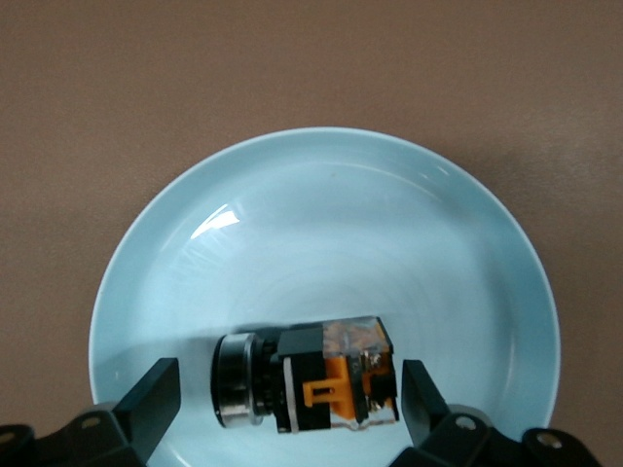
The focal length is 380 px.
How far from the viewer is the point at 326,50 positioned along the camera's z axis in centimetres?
15.5

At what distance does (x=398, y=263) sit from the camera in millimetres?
158

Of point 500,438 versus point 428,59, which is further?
point 428,59

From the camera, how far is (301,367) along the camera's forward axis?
0.135 m

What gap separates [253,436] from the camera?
0.550ft

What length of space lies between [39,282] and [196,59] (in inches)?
4.65

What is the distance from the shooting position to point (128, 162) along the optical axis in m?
0.159

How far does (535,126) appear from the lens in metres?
0.159

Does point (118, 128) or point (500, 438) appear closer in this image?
point (500, 438)

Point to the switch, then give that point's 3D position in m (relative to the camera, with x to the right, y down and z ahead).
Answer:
(307, 380), at (-0.003, 0.051, 0.134)

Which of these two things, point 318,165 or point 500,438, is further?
point 318,165

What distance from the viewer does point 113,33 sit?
15.4 cm

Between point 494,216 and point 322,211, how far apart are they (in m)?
0.067

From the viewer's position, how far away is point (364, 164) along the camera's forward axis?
149 mm

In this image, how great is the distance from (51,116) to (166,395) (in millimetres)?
125

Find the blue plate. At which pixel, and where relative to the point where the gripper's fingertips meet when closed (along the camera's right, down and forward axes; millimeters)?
(321, 215), offset (13, -71, -8)

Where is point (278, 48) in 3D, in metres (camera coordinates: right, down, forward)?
(-0.015, -0.078, 0.155)

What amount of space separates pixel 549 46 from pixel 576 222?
0.247 feet

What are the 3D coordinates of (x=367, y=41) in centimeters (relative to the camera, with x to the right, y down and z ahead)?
(2.2, -8.1, 15.5)
